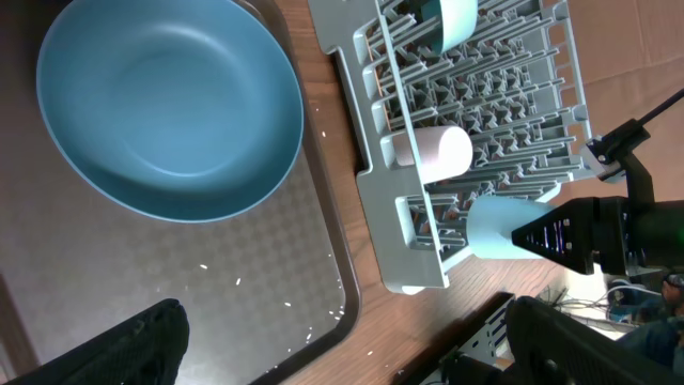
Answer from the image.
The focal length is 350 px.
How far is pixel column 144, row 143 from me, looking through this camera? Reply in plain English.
Relative to the camera, pixel column 144, row 143 sits at a depth of 305 mm.

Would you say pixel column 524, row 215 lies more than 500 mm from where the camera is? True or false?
false

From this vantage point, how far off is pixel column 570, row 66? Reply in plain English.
In camera coordinates, pixel column 570, row 66 has a depth of 658 mm.

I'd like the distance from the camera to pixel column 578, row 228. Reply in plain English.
Along the camera's viewing axis, pixel column 578, row 228 is 302 mm out.

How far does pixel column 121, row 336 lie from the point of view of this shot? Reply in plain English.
The distance from the camera to pixel column 121, row 336 is 70 mm.

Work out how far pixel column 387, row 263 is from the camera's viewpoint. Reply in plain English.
Along the camera's viewing axis, pixel column 387, row 263 is 444 mm out.

